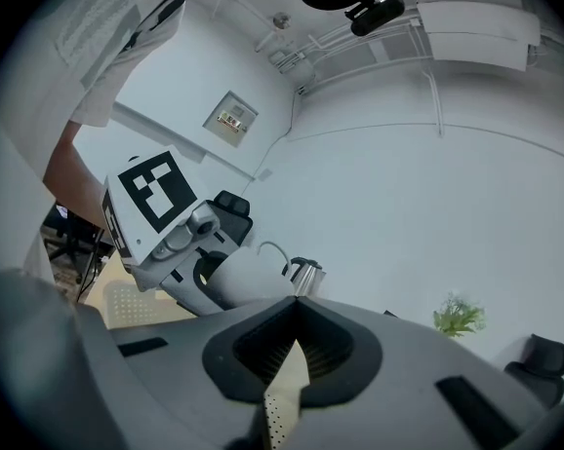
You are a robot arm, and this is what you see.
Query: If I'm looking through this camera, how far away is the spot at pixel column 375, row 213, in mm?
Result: around 816mm
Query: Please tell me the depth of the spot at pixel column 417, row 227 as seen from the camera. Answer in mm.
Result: around 612mm
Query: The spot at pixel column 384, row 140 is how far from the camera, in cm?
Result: around 88.4cm
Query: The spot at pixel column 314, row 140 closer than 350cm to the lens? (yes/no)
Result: yes
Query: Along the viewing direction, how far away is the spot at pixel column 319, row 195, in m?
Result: around 1.191m
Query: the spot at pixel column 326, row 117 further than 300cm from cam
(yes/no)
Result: no
